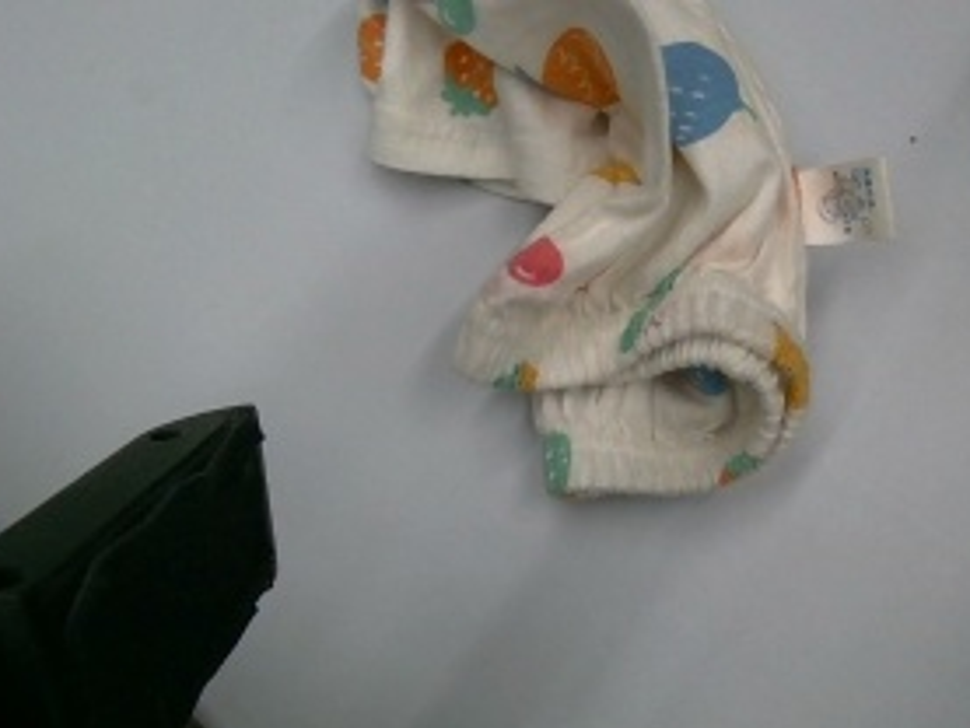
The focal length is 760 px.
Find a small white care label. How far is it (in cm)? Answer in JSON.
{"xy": [845, 190], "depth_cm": 19.3}
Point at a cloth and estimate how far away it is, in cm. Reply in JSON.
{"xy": [590, 103], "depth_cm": 20.1}
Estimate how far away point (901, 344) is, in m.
0.219
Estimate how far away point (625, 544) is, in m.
0.203
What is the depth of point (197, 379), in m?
0.211
